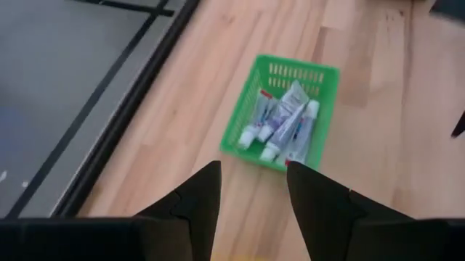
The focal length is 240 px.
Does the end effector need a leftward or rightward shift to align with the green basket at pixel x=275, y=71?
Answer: Pretty sure it's right.
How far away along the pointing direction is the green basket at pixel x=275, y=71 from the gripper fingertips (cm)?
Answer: Looks like 25.6 centimetres.
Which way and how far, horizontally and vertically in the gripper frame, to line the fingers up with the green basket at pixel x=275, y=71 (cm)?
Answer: Go 4.8 centimetres to the right and 2.2 centimetres up.
